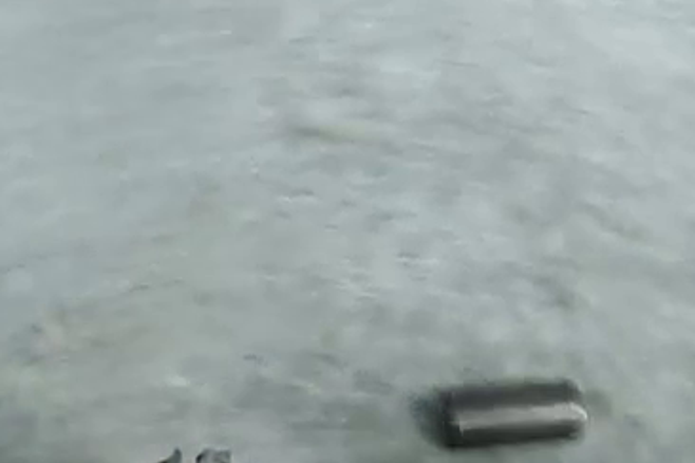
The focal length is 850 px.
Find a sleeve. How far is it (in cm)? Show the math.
Position in the image: (509, 412)
Edges: (421, 421), (584, 405)
Span in pixels = sqrt((584 - 421)^2 + (421 - 405)^2) = 164 px
Actual span ≈ 4.1 cm
Distance from the camera = focal length * actual span / span in pixels = 850 * 4.1 / 164 = 21.2 cm
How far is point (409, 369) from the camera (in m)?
0.246
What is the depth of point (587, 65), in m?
0.317
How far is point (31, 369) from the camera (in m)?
0.255
